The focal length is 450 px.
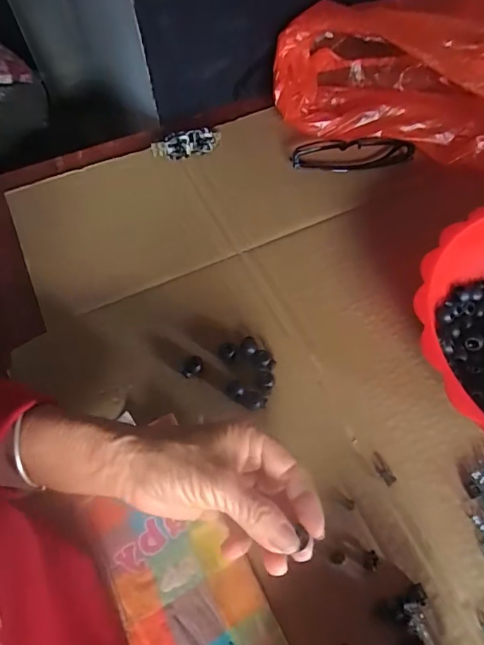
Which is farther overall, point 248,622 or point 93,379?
point 93,379

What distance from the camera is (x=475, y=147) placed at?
0.466 m

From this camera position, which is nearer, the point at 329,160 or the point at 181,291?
the point at 181,291

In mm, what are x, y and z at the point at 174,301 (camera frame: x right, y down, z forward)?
(-64, -20, 421)

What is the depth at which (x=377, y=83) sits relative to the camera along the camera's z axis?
53.4 centimetres

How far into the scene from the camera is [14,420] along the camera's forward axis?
28.5cm

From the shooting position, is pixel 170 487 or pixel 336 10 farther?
pixel 336 10

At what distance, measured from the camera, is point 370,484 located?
0.330 meters

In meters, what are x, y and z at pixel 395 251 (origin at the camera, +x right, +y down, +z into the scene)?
(0.153, -0.070, 0.442)

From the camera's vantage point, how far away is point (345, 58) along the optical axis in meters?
0.553

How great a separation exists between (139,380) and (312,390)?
0.146m

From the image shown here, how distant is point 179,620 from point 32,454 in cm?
14.3

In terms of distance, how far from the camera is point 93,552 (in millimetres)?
310

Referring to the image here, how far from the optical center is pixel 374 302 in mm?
415

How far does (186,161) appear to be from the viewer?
1.707 ft

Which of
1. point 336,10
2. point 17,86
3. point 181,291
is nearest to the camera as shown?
point 181,291

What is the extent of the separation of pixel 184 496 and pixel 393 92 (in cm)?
49.4

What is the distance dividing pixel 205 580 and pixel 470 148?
47.5cm

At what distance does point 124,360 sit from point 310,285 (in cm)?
18.4

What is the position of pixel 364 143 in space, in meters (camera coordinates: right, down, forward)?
(0.135, -0.196, 0.489)

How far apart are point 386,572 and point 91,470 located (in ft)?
0.684

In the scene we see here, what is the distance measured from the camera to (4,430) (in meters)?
0.282

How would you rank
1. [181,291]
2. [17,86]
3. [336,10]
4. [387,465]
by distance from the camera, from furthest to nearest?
1. [17,86]
2. [336,10]
3. [181,291]
4. [387,465]
